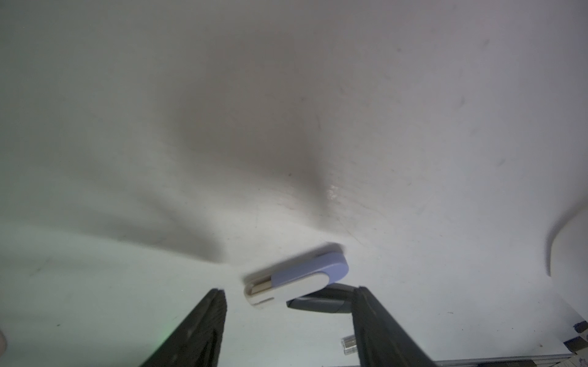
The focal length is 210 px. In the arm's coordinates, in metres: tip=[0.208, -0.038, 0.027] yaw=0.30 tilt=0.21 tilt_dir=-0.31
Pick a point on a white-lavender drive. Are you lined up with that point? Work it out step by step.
White-lavender drive: pixel (295, 280)
Going straight down, the gripper lands at: (285, 258)
Error right in the image ≈ 0.005 m
Error up in the image ≈ -0.010 m
Image right, in the arm's axes = (cos(yaw), sin(yaw)) = (cos(0.30), sin(0.30)) = (0.955, 0.296)
Image up, in the arm's axes = (-sin(yaw), cos(yaw)) = (-0.296, 0.955)
Move = error right × image right + error up × image up = 0.005 × (0.955, 0.296) + (-0.010) × (-0.296, 0.955) = (0.008, -0.008) m
Goal = tip + move = (0.208, -0.038) + (0.008, -0.008) = (0.216, -0.046) m
Length of the move = √(0.008² + (-0.008)²) = 0.011 m
Lined up (within 0.02 m)? 0.011 < 0.02, so yes
